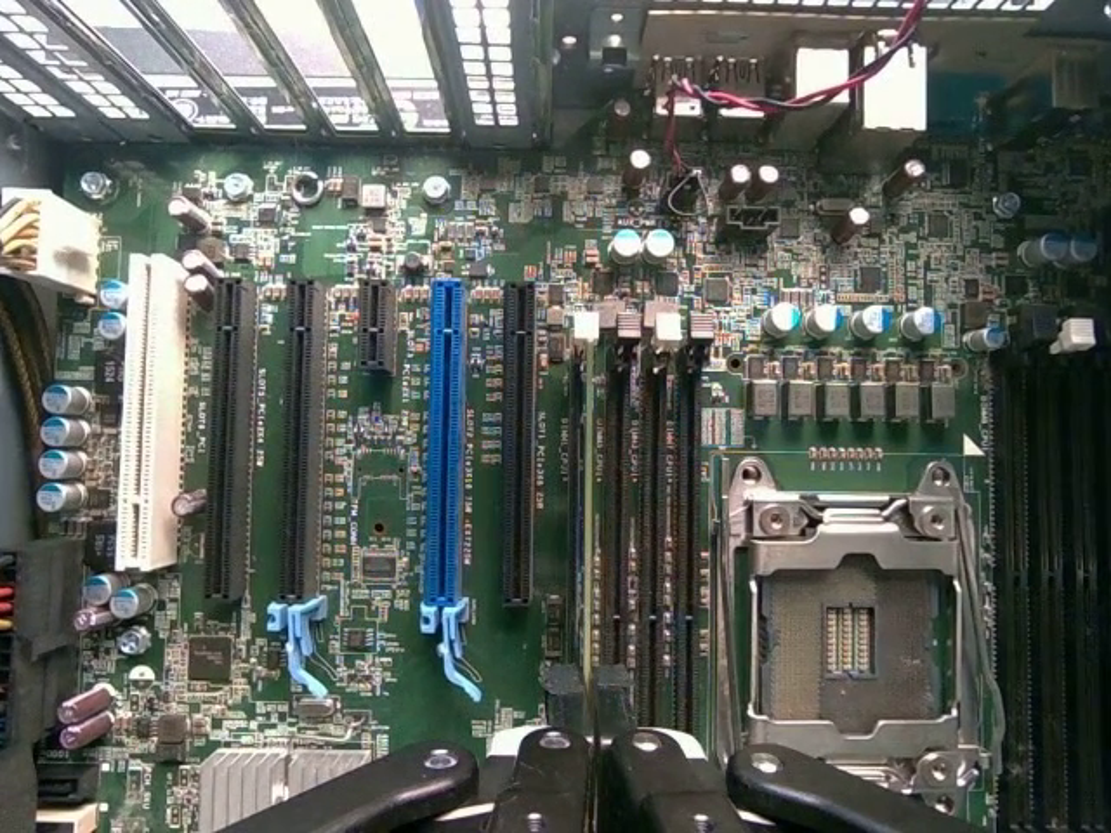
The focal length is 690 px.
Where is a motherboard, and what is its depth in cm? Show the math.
Location: (445, 432)
Edges: (44, 488), (990, 477)
Span in pixels = √((990 - 44)² + (488 - 477)²) = 946 px
Actual span ≈ 27.2 cm
Depth = focal length · actual span / span in pixels = 690 · 27.2 / 946 = 19.8 cm
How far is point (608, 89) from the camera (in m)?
0.20
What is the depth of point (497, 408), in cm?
20.0
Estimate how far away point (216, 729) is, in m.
0.19
